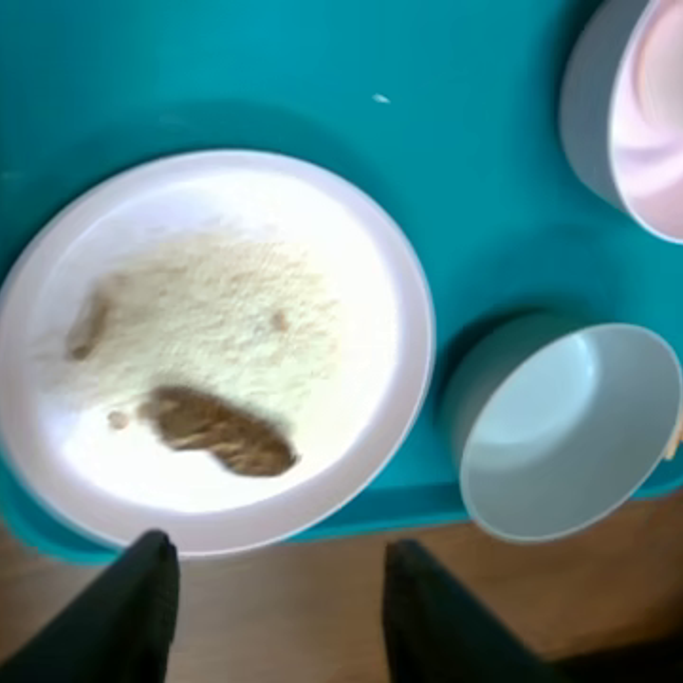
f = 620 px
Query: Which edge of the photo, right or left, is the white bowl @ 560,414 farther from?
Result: left
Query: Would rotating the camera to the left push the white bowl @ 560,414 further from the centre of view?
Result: yes
